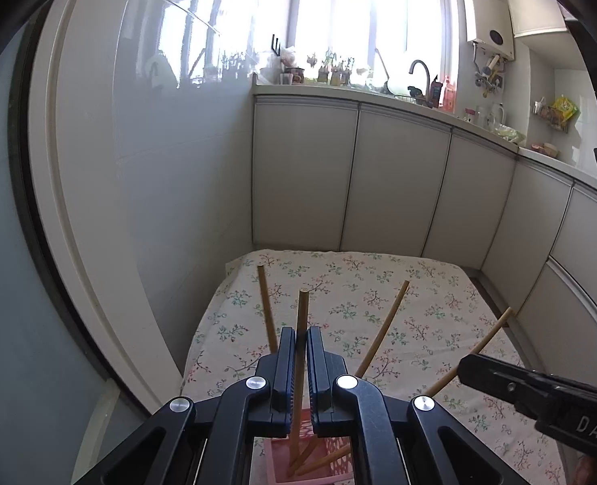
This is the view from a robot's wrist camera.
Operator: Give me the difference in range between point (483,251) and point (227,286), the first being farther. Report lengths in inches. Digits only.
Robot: 19.9
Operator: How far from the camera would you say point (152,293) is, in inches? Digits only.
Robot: 15.6
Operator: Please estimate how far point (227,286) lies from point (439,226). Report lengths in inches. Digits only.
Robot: 37.9
